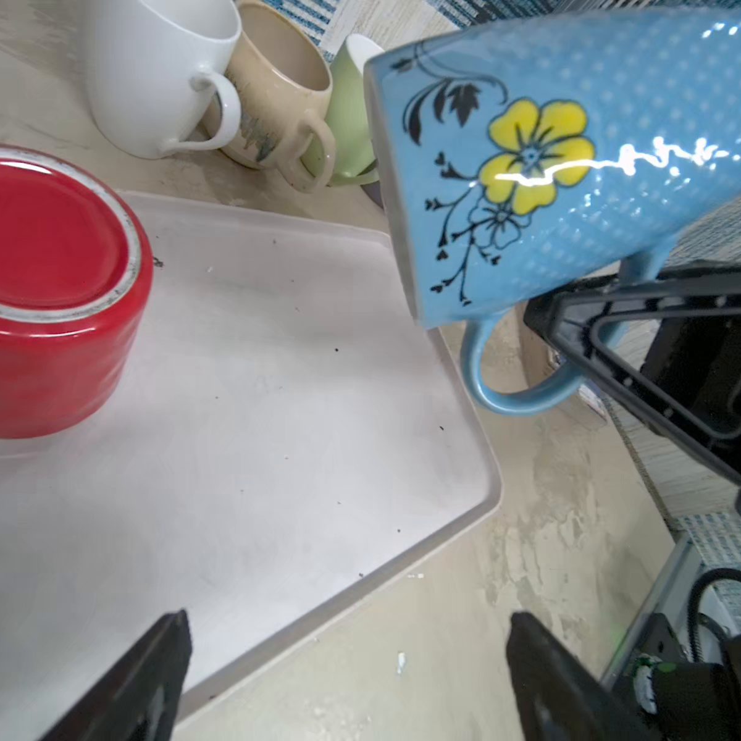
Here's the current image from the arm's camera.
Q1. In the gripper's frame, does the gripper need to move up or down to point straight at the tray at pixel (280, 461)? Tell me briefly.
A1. It's down.

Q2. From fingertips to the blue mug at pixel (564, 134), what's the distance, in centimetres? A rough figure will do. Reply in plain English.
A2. Distance from the fingertips to the blue mug at pixel (564, 134): 12 cm.

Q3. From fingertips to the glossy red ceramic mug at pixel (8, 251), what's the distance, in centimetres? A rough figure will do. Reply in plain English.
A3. Distance from the fingertips to the glossy red ceramic mug at pixel (8, 251): 14 cm.

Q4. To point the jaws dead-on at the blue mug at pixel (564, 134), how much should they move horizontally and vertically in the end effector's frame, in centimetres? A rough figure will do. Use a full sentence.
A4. The gripper should go 6 cm to the right and 9 cm up.

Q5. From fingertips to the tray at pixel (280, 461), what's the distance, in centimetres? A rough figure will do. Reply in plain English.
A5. Distance from the fingertips to the tray at pixel (280, 461): 16 cm.

